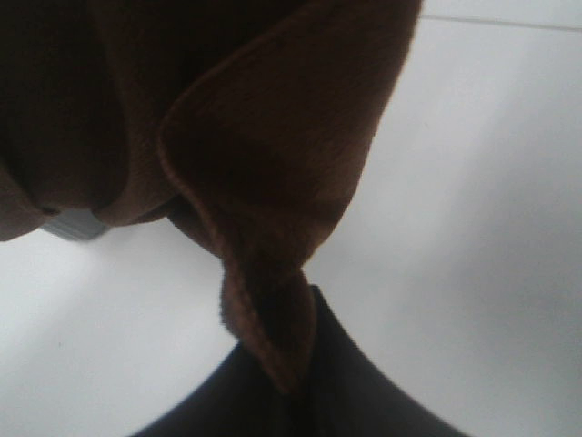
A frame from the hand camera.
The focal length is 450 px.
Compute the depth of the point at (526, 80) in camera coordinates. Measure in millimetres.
Around 345 mm
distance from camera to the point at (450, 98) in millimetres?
Around 362 mm
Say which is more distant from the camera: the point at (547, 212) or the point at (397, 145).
The point at (397, 145)
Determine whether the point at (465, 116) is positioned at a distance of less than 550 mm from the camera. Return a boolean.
True
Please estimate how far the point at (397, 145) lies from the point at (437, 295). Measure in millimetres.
Around 123 mm
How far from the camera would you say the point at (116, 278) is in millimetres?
Around 412 mm
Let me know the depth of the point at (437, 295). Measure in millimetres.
Around 301 mm
